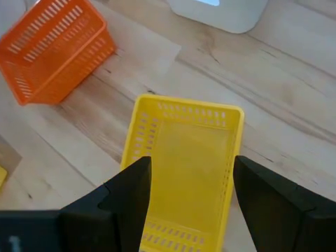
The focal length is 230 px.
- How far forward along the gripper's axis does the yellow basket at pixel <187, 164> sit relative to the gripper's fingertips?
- ~0.149 meters
